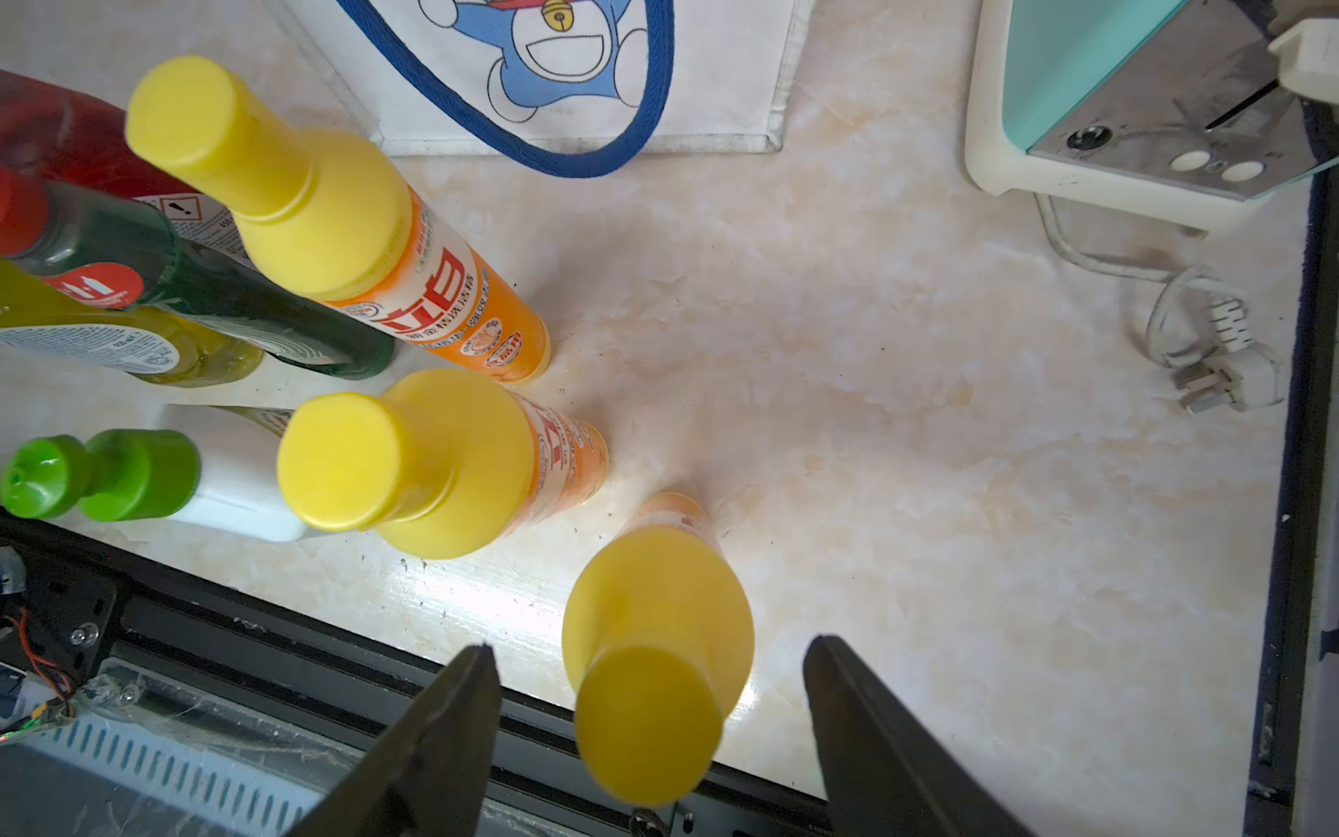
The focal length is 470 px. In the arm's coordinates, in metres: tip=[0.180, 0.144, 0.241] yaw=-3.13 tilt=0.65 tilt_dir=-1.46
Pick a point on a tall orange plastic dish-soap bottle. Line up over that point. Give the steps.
Tall orange plastic dish-soap bottle: at (657, 617)
Spot straight below the gripper: (655, 670)
Error right in the picture ≈ 0.000 m
Error up in the picture ≈ 0.007 m
Picture right, in the arm's axes = (cos(yaw), sin(yaw)) = (cos(-3.13), sin(-3.13)) = (-1.000, -0.012)
Picture up, in the arm's axes = (-sin(yaw), cos(yaw)) = (0.012, -1.000)
Move = error right × picture right + error up × picture up = 0.000 × (-1.000, -0.012) + 0.007 × (0.012, -1.000) = (0.000, -0.007) m
New position = tip + move = (0.180, 0.144) + (0.000, -0.007) = (0.180, 0.137) m
Length of the move = √(0.000² + (-0.007)²) = 0.007 m
Lined up before the move (within 0.02 m)? 0.007 < 0.02, so yes
